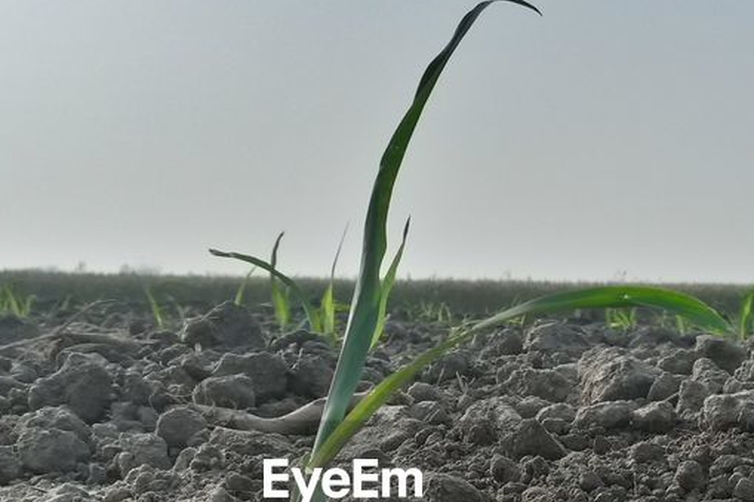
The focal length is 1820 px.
Operator: What's the depth to the blade of grass near [378, 236]? Reply in plain English.
Robot: Estimated at 643 mm.
